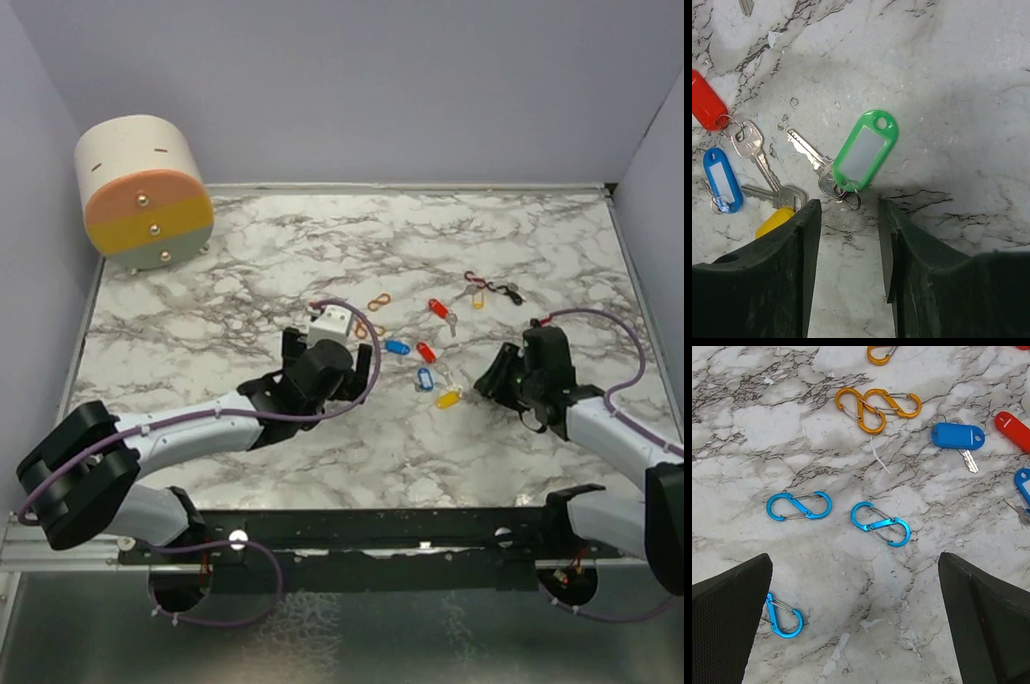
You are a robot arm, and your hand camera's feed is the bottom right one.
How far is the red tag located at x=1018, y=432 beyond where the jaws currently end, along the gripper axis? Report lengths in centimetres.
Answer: 13.9 centimetres.
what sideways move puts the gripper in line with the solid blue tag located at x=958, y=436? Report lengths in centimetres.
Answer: Right: 8.5 centimetres.
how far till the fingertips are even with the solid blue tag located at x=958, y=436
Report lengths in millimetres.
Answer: 132 millimetres.
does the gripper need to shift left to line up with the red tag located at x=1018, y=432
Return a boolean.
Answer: False
